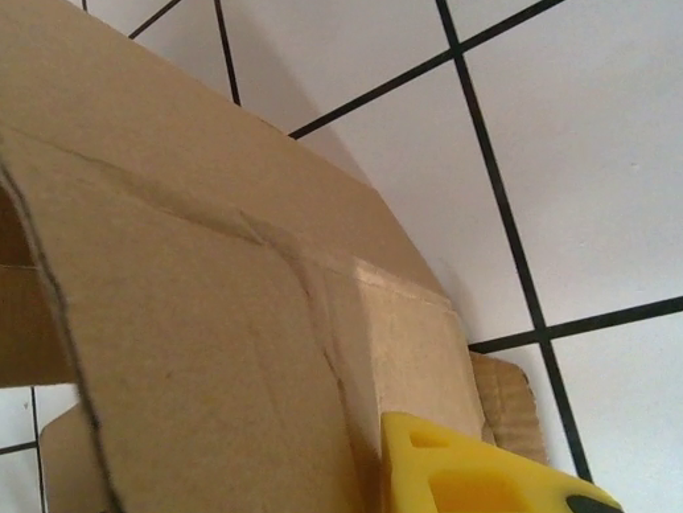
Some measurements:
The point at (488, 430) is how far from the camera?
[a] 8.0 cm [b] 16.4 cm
[b] 16.4 cm
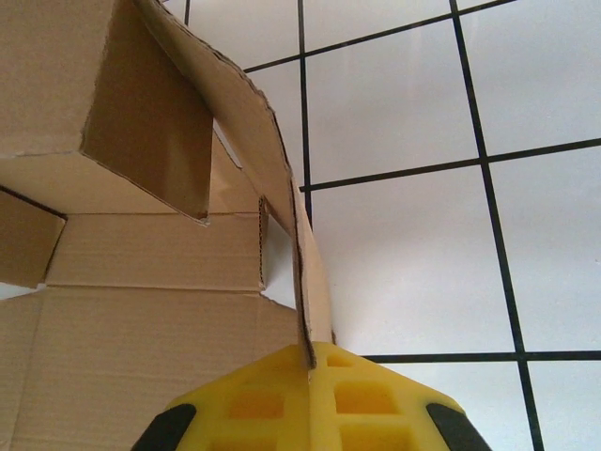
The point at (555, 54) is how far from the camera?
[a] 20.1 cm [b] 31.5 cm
[a] 20.1 cm
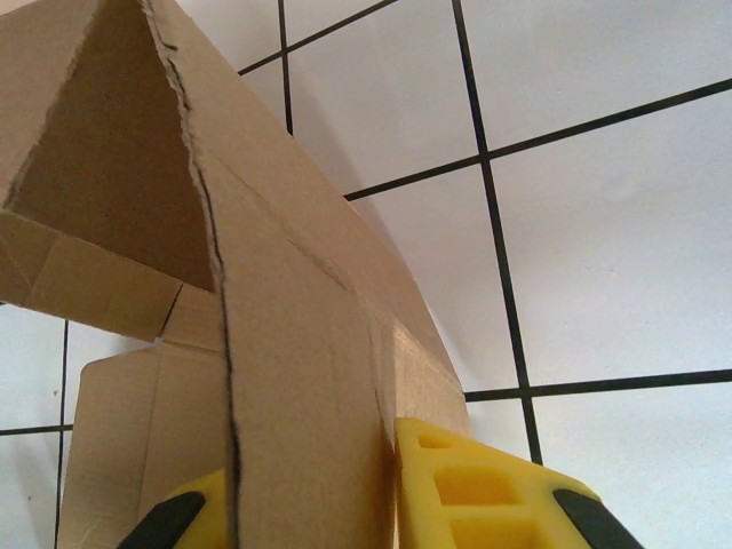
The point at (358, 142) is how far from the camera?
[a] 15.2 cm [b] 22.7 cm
[b] 22.7 cm
